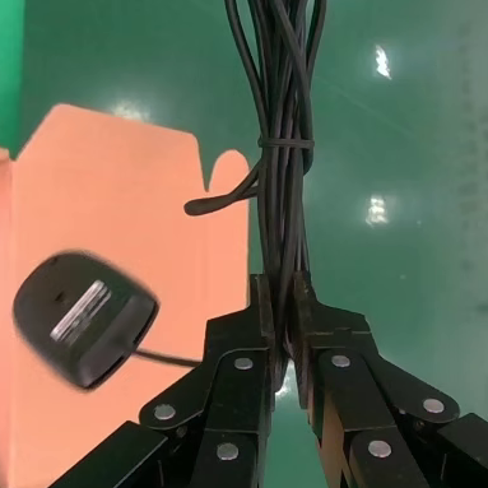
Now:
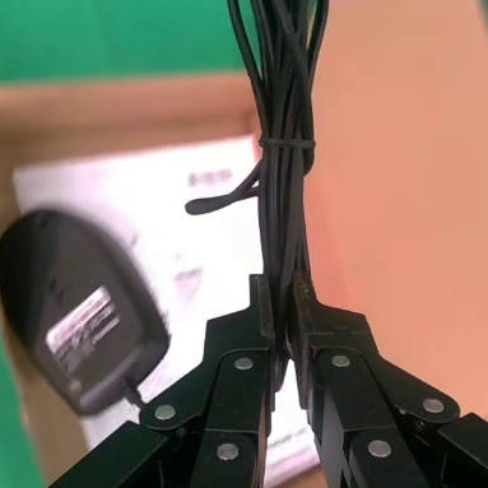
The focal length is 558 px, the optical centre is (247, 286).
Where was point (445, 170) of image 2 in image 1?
[131, 263]
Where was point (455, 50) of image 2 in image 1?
[174, 173]
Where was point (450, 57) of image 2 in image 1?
[166, 178]
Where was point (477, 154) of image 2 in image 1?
[166, 258]
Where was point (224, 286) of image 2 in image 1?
out of view
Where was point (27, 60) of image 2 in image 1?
out of view
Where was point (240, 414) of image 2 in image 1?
on the gripper
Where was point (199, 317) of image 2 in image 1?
out of view
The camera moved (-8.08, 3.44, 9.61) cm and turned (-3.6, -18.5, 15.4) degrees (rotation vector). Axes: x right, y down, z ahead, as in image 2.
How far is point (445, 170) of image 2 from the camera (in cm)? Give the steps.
Same point in image 1: (131, 263)
Lens distortion: small
With the camera's turn undone = (131, 263) rotated by (3.6, 18.5, -15.4) degrees = (304, 236)
Disparity in x = 304 − 445 = -141 px
Pixels from centre = 304 − 247 = 57 px
Depth = (focal length × move right − pixels from centre × move ahead) / disparity = (558 × (-8.08) − 57 × 9.61) / (-141) = (-4508.64 − 547.77) / (-141) = -5056.41 / (-141) = 35.9 cm
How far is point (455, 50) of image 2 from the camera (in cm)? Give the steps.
Same point in image 1: (174, 173)
Lens distortion: small
With the camera's turn undone = (174, 173) rotated by (3.6, 18.5, -15.4) degrees = (321, 135)
Disparity in x = 321 − 455 = -134 px
Pixels from centre = 321 − 247 = 74 px
Depth = (focal length × move right − pixels from centre × move ahead) / disparity = (558 × (-8.08) − 74 × 9.61) / (-134) = (-4508.64 − 711.14) / (-134) = -5219.78 / (-134) = 39.0 cm
